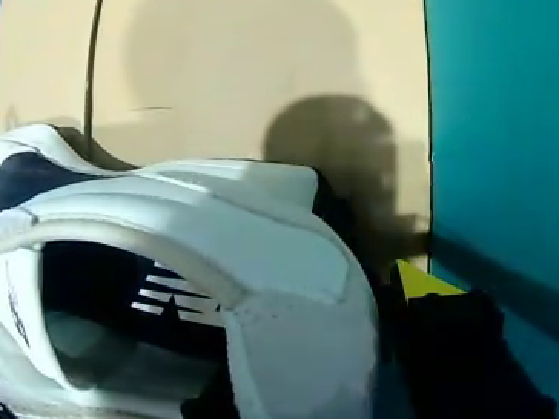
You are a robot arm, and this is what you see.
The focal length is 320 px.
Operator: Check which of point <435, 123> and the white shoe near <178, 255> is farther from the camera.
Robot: point <435, 123>
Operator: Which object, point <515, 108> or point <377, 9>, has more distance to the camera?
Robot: point <377, 9>
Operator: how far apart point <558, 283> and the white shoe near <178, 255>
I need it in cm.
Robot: 10.6 cm
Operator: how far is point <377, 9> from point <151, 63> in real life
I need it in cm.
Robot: 13.6 cm
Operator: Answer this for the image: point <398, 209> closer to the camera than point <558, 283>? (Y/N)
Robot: N
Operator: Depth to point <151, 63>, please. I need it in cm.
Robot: 16.9 cm
